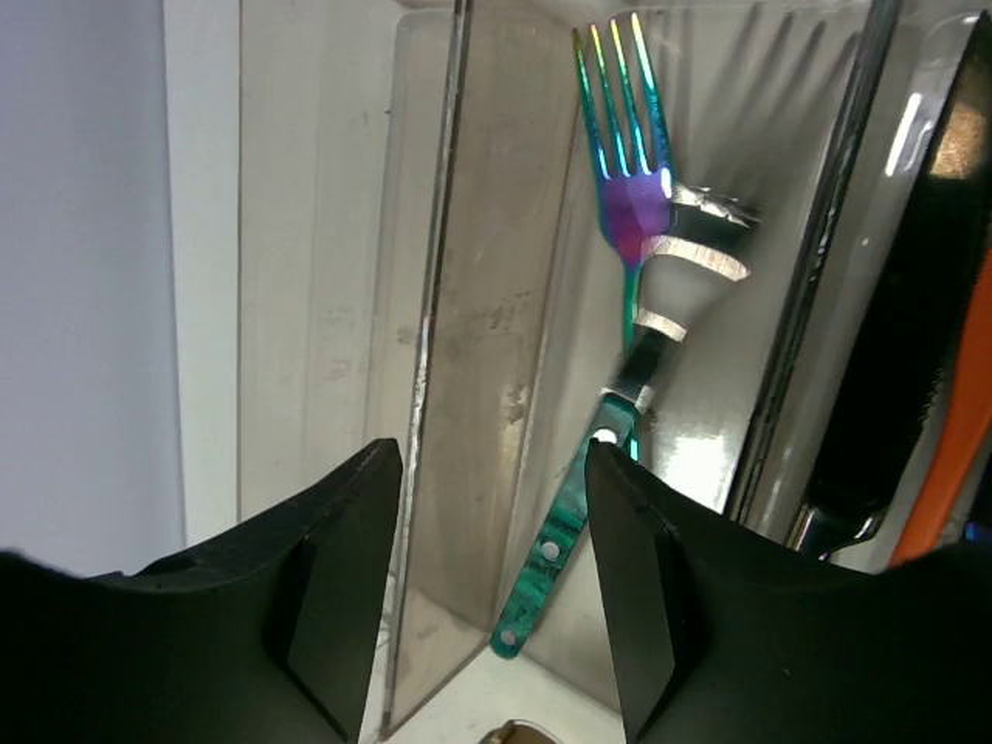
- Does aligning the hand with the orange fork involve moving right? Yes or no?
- Yes.
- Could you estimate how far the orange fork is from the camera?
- About 0.137 m.
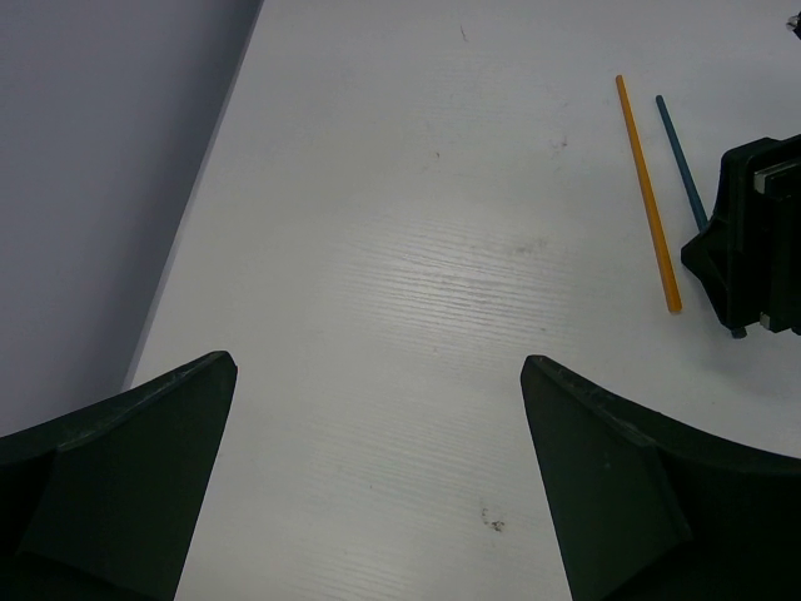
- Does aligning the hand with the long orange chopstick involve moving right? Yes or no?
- Yes.
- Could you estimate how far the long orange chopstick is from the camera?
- About 0.331 m.
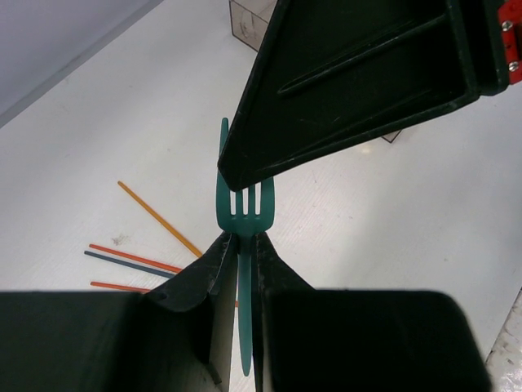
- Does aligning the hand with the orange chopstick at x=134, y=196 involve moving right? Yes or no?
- No.
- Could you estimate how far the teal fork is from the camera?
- About 0.130 m.
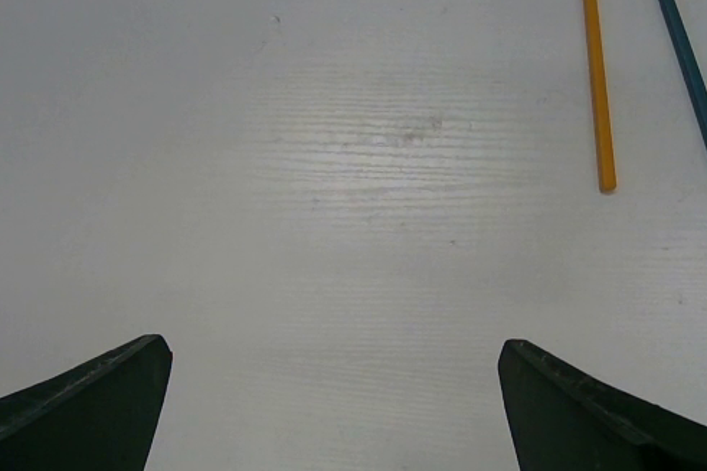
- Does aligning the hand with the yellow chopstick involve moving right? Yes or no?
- Yes.
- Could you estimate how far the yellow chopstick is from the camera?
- About 0.278 m.
